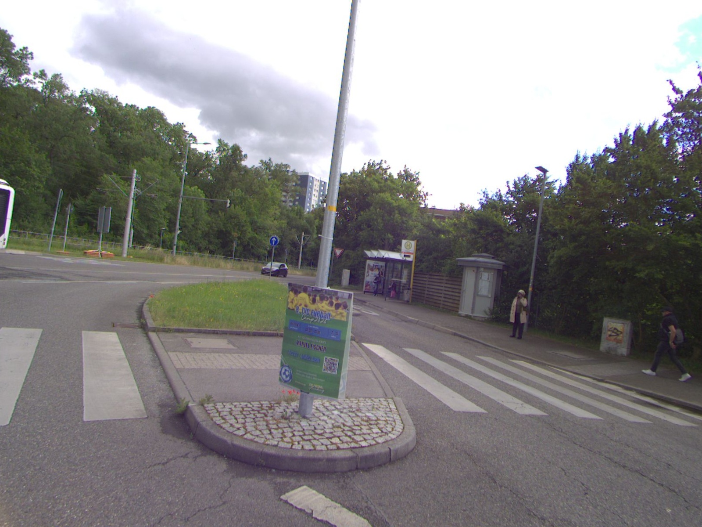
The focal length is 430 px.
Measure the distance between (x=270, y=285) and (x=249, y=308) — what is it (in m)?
10.9

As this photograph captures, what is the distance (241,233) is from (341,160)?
257 ft

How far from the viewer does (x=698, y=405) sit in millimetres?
8265

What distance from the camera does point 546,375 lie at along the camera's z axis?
954cm

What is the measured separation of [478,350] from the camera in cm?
1171

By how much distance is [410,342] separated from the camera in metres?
11.1

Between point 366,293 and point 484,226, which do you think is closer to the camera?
point 484,226

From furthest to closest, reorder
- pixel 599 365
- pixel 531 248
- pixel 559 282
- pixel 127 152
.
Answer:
pixel 127 152
pixel 531 248
pixel 559 282
pixel 599 365

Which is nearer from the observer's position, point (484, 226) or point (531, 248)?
point (531, 248)

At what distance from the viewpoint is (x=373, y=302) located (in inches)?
870

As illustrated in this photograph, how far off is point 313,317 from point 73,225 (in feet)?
188

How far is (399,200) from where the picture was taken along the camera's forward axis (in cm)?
3428

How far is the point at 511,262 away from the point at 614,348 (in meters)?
5.55

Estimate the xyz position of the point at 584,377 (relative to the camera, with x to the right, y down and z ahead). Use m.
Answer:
(5.48, 2.58, 9.91)

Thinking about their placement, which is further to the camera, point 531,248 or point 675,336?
point 531,248

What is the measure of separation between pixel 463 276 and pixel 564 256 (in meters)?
4.60

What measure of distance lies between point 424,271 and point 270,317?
14973 mm

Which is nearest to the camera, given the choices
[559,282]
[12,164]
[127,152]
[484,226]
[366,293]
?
[559,282]

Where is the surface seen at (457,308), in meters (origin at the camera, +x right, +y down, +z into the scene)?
(5.07, 2.08, 20.37)

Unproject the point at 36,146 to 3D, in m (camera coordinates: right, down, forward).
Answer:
(-33.77, -12.14, 48.04)

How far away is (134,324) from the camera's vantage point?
8.33 meters

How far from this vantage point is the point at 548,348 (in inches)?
533

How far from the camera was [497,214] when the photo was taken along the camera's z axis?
19.6 metres
